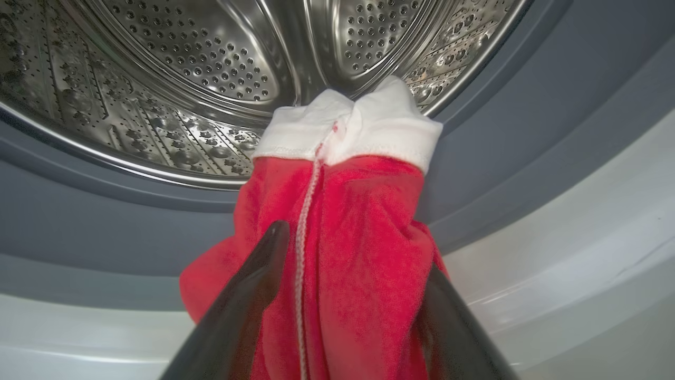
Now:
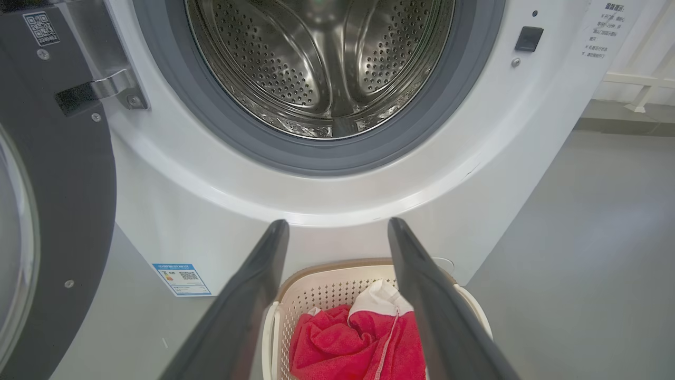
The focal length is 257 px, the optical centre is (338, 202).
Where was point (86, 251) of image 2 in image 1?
out of view
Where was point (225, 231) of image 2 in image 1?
out of view
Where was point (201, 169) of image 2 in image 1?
out of view
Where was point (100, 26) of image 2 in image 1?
out of view
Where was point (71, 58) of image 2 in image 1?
out of view
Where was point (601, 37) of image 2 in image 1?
out of view
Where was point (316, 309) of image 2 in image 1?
out of view
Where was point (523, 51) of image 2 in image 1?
out of view
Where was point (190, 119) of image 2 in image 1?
out of view
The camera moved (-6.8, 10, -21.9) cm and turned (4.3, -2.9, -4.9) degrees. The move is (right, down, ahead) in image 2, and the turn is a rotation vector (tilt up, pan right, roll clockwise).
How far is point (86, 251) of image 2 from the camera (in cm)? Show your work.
Same point in image 1: out of view, so can't triangulate
Depth: about 22.3 cm
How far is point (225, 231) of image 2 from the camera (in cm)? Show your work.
Same point in image 1: out of view, so can't triangulate
Depth: about 38.8 cm
